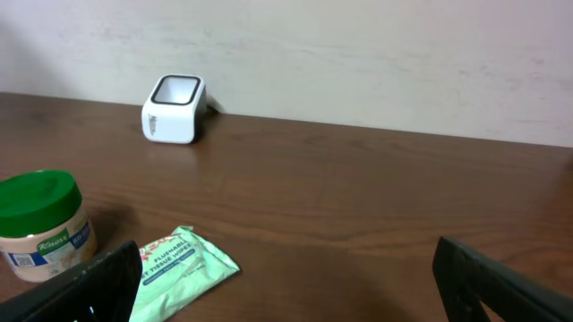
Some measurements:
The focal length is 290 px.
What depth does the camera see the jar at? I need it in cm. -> ~23.5 centimetres.
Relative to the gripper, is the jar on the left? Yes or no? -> Yes.
